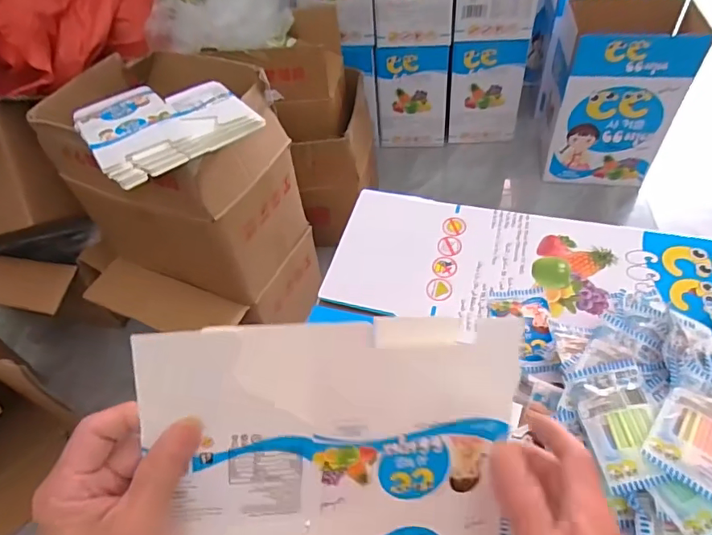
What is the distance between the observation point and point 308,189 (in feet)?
4.043

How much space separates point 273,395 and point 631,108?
1.337 m

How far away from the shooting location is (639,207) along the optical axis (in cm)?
144.9

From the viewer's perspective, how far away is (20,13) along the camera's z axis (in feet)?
3.328

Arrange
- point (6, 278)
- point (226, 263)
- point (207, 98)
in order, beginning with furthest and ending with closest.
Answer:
point (6, 278), point (226, 263), point (207, 98)

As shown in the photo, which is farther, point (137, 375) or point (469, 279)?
point (469, 279)

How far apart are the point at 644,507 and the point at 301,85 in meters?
1.016

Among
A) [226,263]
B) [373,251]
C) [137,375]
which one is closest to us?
[137,375]

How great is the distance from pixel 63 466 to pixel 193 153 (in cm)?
56.0

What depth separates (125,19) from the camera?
1109 millimetres

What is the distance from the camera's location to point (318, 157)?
1.189 meters

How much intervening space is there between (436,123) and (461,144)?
0.117m

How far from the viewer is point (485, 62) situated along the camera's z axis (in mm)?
1445

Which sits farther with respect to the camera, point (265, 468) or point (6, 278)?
point (6, 278)

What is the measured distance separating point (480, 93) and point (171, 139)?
1.054 metres

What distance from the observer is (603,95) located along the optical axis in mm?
1289

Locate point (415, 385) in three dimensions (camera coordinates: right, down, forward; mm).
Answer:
(40, 79, 335)

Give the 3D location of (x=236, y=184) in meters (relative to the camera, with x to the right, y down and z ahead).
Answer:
(-0.208, -0.143, 0.867)

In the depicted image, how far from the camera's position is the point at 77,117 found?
850 mm

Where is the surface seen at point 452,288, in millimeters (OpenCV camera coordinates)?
(116, 25, 601)

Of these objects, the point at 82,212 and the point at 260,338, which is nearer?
the point at 260,338

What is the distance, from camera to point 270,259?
3.409ft

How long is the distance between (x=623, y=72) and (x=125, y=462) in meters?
1.345
